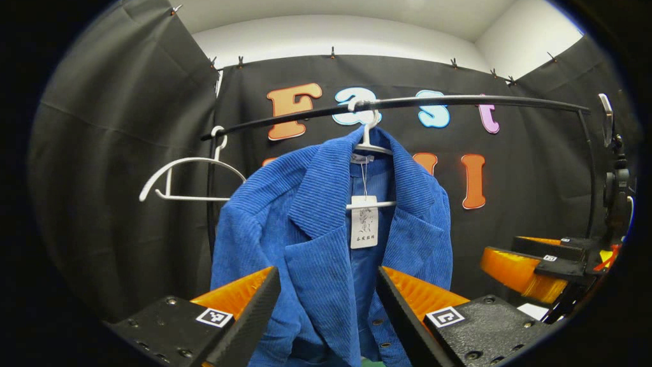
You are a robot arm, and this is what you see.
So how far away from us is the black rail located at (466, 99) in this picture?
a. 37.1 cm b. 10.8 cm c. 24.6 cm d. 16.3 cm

c.

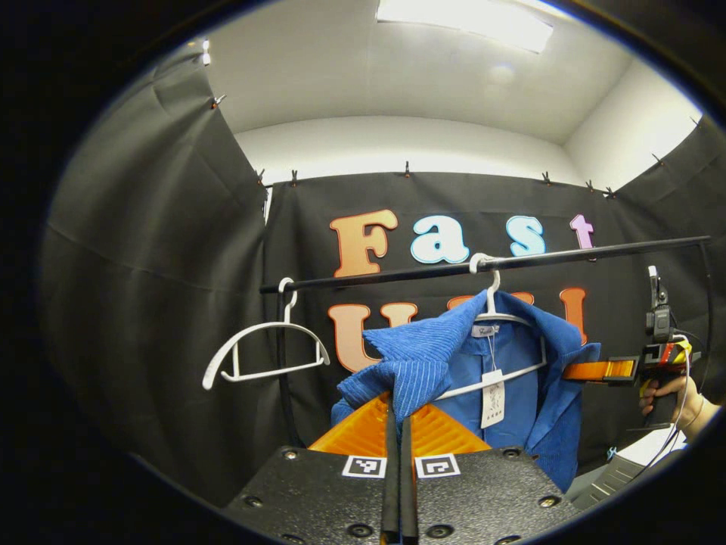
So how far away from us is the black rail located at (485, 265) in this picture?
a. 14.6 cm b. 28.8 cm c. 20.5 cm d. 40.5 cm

b.

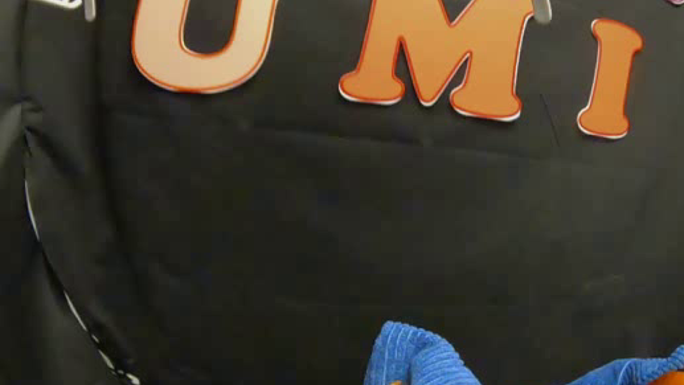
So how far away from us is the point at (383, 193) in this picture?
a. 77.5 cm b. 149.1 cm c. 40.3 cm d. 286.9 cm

a.

